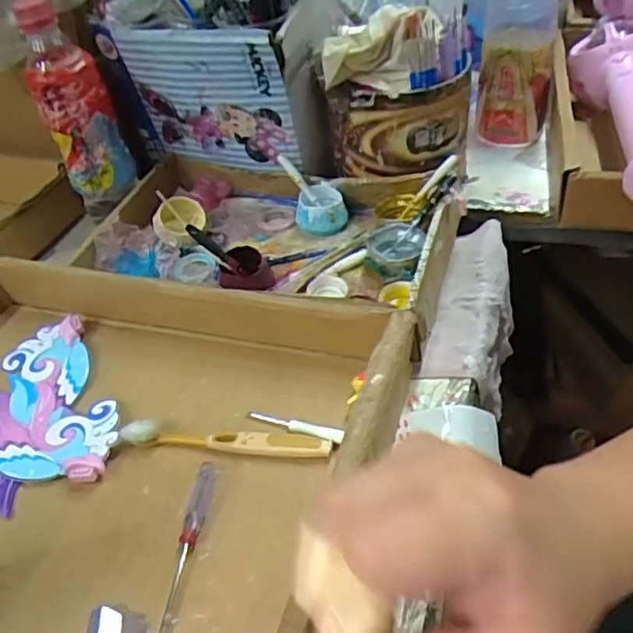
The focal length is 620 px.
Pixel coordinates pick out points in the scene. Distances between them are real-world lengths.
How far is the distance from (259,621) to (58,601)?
112 mm

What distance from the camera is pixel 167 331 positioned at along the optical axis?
49.6 centimetres

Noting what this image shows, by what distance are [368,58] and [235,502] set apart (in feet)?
1.187

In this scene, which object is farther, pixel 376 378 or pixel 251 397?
pixel 251 397

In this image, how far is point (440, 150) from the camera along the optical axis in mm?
547

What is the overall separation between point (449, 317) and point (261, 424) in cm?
16.5

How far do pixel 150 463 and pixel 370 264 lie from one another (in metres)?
0.232

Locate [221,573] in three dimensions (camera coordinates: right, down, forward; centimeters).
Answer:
(-5.2, 14.2, 34.1)

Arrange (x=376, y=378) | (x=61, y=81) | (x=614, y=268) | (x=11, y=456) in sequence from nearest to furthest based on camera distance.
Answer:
(x=376, y=378) < (x=11, y=456) < (x=61, y=81) < (x=614, y=268)

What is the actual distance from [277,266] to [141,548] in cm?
26.0

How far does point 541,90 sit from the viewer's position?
2.022 ft

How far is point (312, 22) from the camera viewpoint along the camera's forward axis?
0.549 meters

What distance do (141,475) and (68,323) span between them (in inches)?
6.53

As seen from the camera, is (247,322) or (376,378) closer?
(376,378)

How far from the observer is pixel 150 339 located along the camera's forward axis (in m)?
0.493

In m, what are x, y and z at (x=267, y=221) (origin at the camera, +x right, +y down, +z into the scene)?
(-0.046, -0.091, 0.588)

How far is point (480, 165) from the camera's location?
0.624 metres

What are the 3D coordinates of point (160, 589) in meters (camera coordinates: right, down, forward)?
(-0.085, 0.149, 0.336)

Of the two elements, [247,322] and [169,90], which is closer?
[247,322]

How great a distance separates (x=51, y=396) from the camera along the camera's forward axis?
0.452 metres

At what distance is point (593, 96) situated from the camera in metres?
0.648

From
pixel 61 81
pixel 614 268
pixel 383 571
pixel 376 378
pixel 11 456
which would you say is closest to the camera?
pixel 383 571

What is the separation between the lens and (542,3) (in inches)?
23.79
